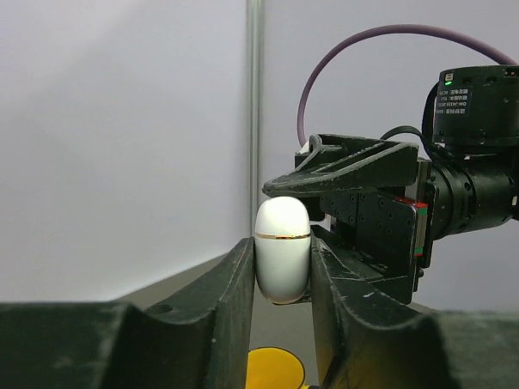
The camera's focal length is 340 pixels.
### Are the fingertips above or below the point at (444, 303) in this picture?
above

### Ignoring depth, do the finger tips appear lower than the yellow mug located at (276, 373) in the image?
no

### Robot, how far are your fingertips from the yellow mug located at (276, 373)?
around 35.7 centimeters

